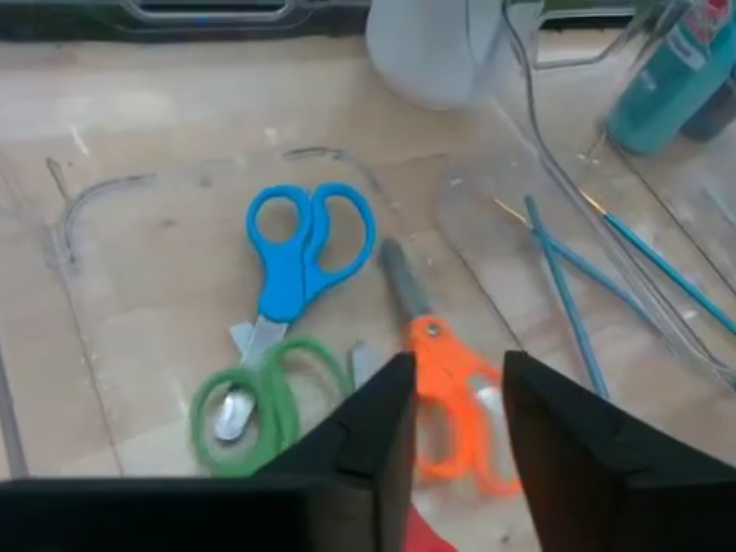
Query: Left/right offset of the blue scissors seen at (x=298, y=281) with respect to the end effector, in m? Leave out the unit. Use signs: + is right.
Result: -0.06
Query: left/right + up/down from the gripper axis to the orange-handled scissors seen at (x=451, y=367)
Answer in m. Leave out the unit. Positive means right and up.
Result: [0.01, -0.05]
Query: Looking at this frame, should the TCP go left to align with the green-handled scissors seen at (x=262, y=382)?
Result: yes
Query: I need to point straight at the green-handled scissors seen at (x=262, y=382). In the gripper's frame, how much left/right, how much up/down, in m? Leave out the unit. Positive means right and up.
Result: [-0.06, -0.04]
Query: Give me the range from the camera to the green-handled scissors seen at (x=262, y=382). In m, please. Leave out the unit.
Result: 0.18
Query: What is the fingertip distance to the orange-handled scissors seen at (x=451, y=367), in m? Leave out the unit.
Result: 0.11
